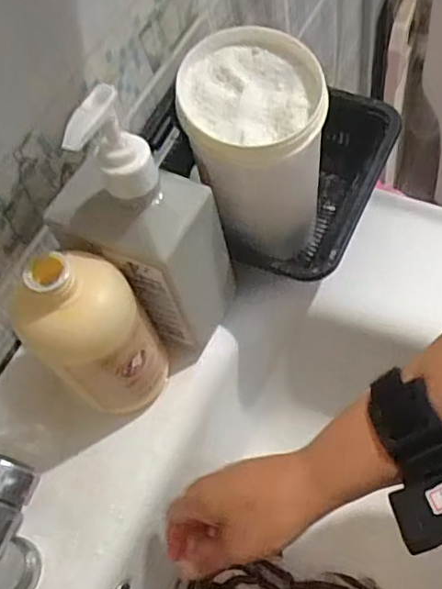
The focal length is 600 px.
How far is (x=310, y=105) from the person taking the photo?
39.6cm

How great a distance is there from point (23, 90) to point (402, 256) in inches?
12.00

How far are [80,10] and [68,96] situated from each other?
0.176 feet

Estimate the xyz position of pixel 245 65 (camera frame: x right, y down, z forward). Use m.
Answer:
(0.021, -0.147, 0.417)

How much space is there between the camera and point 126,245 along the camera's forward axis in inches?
15.09

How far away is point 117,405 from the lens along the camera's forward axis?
44.0 cm

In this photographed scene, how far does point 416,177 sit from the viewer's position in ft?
4.880

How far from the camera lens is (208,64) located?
0.412 meters

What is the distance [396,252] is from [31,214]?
285mm

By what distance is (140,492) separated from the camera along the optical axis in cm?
43.1

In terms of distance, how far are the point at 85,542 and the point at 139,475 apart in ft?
0.186

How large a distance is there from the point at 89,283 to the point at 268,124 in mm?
151

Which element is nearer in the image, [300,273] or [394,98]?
[300,273]

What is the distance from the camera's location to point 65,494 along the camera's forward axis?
43.5 cm

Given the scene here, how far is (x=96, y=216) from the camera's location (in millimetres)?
380

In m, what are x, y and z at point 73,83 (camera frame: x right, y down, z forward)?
(-0.093, -0.138, 0.451)

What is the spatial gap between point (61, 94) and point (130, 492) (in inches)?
10.82

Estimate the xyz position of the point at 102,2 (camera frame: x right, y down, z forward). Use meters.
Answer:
(-0.073, -0.192, 0.451)

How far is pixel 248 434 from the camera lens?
0.535 meters
